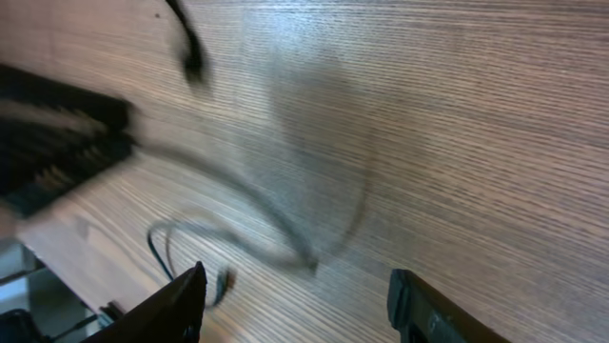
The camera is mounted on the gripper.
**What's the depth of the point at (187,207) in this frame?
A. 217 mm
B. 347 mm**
B. 347 mm

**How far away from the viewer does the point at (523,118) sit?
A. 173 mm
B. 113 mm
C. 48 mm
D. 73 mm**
A. 173 mm

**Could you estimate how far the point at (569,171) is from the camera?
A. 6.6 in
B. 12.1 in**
A. 6.6 in

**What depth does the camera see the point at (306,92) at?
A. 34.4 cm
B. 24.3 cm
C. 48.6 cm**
B. 24.3 cm

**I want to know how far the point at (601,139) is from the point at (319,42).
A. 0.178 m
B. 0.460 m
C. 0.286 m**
A. 0.178 m

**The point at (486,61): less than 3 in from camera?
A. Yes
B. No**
B. No

